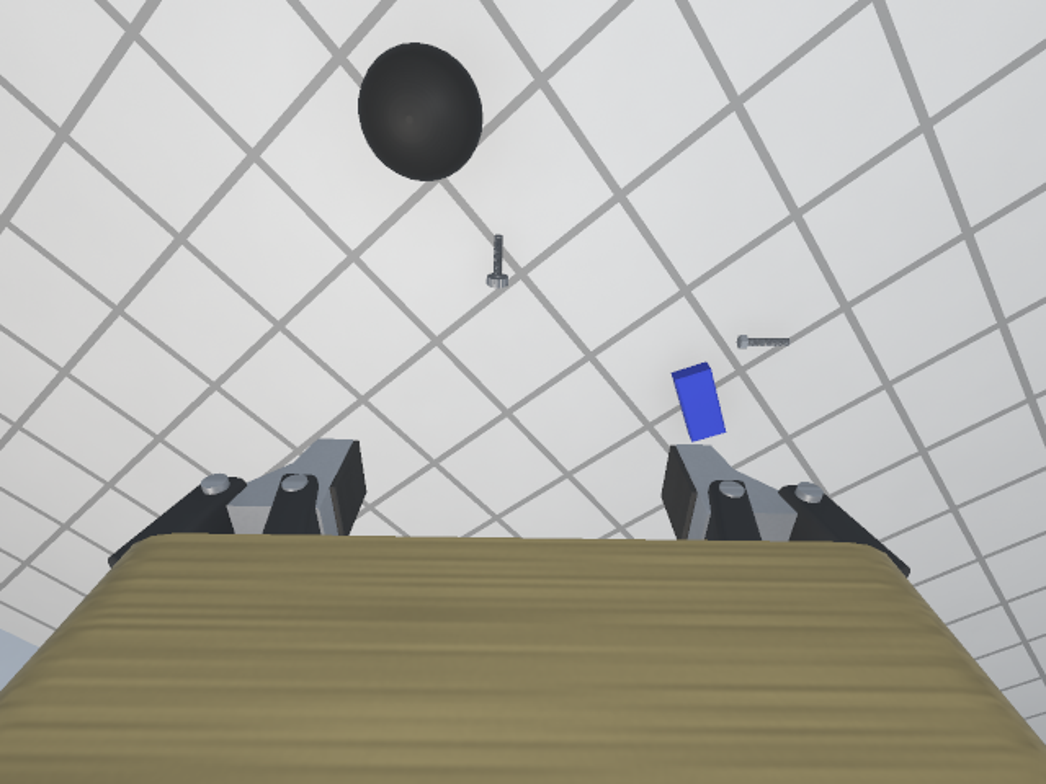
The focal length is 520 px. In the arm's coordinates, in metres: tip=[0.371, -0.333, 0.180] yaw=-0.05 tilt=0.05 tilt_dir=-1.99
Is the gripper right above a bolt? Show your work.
Bolt: at (497, 273)
Going straight down, the gripper lands at: (523, 281)
Error right in the image: about -0.011 m
Error up in the image: about 0.005 m
Image right, in the arm's axes = (cos(yaw), sin(yaw)) = (cos(-0.05), sin(-0.05)) = (0.999, -0.050)
Image up, in the arm's axes = (-sin(yaw), cos(yaw)) = (0.050, 0.999)
Move = error right * image right + error up * image up = -0.011 * (0.999, -0.050) + 0.005 * (0.050, 0.999) = (-0.011, 0.006) m
Goal = tip + move = (0.371, -0.333) + (-0.011, 0.006) = (0.360, -0.327) m
Distance to move = sqrt((-0.011)^2 + 0.006^2) = 0.013 m
Lined up (within 0.02 m)? 0.013 < 0.02, so yes
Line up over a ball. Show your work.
Ball: at (420, 111)
Going straight down, the gripper lands at: (523, 281)
Error right in the image: about -0.032 m
Error up in the image: about 0.068 m
Image right, in the arm's axes = (cos(yaw), sin(yaw)) = (cos(-0.05), sin(-0.05)) = (0.999, -0.050)
Image up, in the arm's axes = (-sin(yaw), cos(yaw)) = (0.050, 0.999)
Move = error right * image right + error up * image up = -0.032 * (0.999, -0.050) + 0.068 * (0.050, 0.999) = (-0.029, 0.070) m
Goal = tip + move = (0.371, -0.333) + (-0.029, 0.070) = (0.342, -0.263) m
Distance to move = sqrt((-0.029)^2 + 0.070^2) = 0.076 m
Lined up before the move (within 0.02 m)? 0.076 >= 0.02, so no
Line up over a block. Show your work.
Block: at (698, 400)
Going straight down, the gripper lands at: (523, 281)
Error right in the image: about 0.087 m
Error up in the image: about -0.056 m
Image right, in the arm's axes = (cos(yaw), sin(yaw)) = (cos(-0.05), sin(-0.05)) = (0.999, -0.050)
Image up, in the arm's axes = (-sin(yaw), cos(yaw)) = (0.050, 0.999)
Move = error right * image right + error up * image up = 0.087 * (0.999, -0.050) + (-0.056) * (0.050, 0.999) = (0.084, -0.060) m
Goal = tip + move = (0.371, -0.333) + (0.084, -0.060) = (0.455, -0.393) m
Distance to move = sqrt(0.084^2 + (-0.060)^2) = 0.103 m
Lined up before the move (within 0.02 m)? 0.103 >= 0.02, so no
